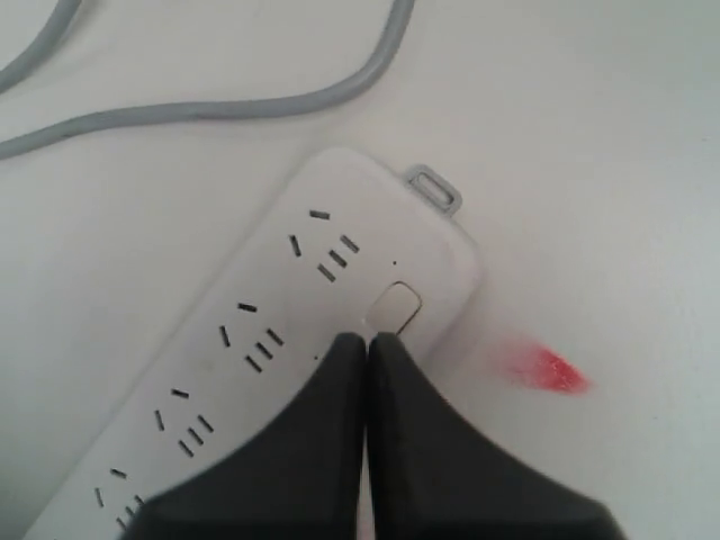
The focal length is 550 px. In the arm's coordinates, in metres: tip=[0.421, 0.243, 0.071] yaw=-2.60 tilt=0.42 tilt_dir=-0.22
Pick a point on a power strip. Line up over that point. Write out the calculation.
Power strip: pixel (353, 252)
Going straight down, the gripper lands at: (418, 340)
Gap right in the image ≈ -0.022 m
Gap up in the image ≈ 0.027 m
Image right, in the arm's axes = (cos(yaw), sin(yaw)) = (cos(-2.60), sin(-2.60)) = (-0.857, -0.516)
Image up, in the arm's axes = (-sin(yaw), cos(yaw)) = (0.516, -0.857)
Move = gap right × image right + gap up × image up = -0.022 × (-0.857, -0.516) + 0.027 × (0.516, -0.857) = (0.033, -0.012) m
New position = tip + move = (0.421, 0.243) + (0.033, -0.012) = (0.454, 0.231) m
Distance to move = √(0.033² + (-0.012)²) = 0.035 m
Lined up already (within 0.02 m)? 0.035 ≥ 0.02, so no
